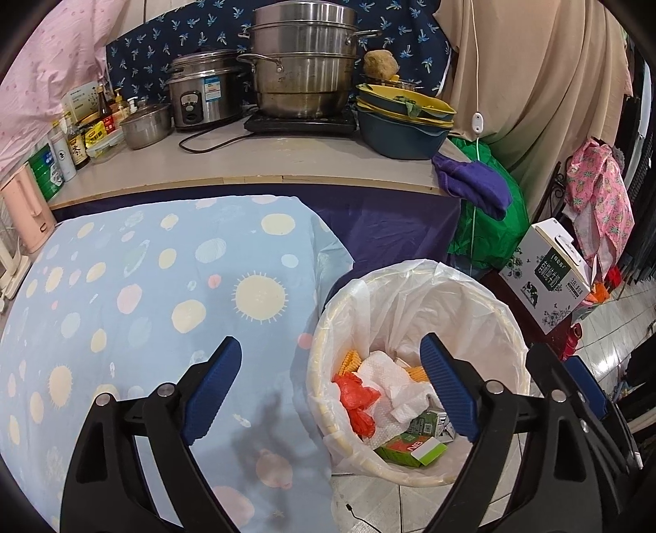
The patterned blue cloth near [135, 295] lies at a distance from the lined trash bin near [414, 468] of about 40.2 centimetres.
The estimated distance from the spot at [345, 212] to the spot at [198, 342] is 44.9 centimetres.
Of the patterned blue cloth near [135, 295] and the lined trash bin near [414, 468], the more distant from the viewpoint is the patterned blue cloth.
The distance from the camera to the spot at [198, 342] comes out to 24.0 centimetres.
The distance between the lens and the spot at [373, 156] is 50.6 centimetres.
distance from the spot at [389, 455] to the spot at [457, 274] is roughly 24.4 centimetres
The range from the camera to the spot at [500, 190] is 42.1 centimetres.
Taking depth into account, the spot at [283, 294] and the spot at [500, 190] are 47.1 centimetres apart.
